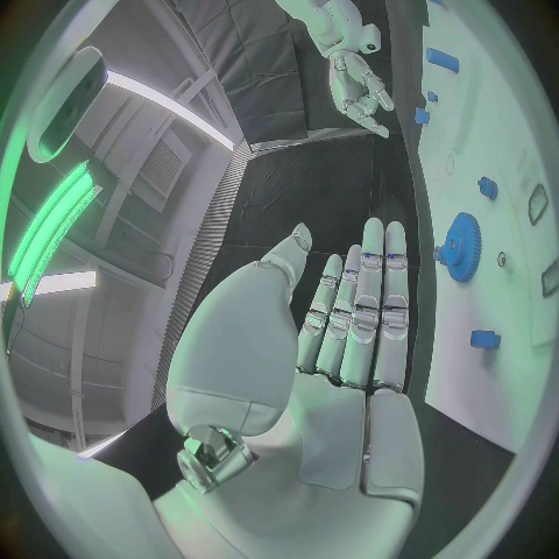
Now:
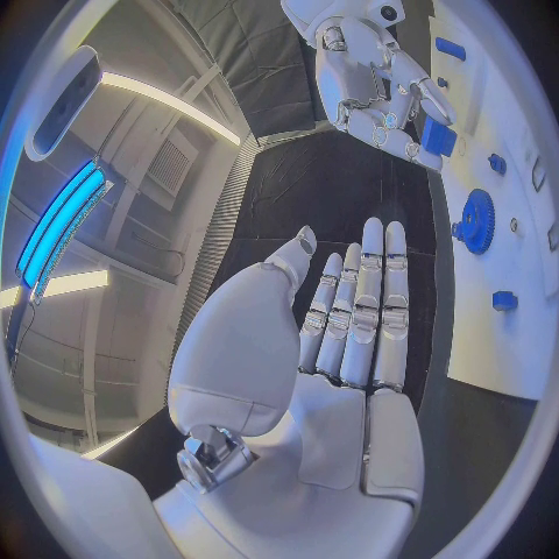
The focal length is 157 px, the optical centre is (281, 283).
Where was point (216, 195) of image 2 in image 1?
[207, 199]
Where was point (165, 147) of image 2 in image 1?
[159, 148]
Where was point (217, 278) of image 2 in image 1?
[205, 284]
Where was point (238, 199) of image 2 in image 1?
[229, 205]
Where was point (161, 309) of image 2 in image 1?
[149, 312]
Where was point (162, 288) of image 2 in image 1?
[151, 291]
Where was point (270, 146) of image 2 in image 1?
[263, 153]
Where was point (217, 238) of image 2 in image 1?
[207, 243]
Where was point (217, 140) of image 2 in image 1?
[210, 143]
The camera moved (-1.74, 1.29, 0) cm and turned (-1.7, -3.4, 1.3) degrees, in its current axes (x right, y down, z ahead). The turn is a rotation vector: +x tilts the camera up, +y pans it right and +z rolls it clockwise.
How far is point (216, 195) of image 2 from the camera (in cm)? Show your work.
In image 1: (207, 199)
Lens distortion: too large to triangulate
Estimated depth ≈ 175.8 cm
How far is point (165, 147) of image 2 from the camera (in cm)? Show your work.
In image 1: (159, 148)
Lens distortion: too large to triangulate
Estimated depth ≈ 129.2 cm
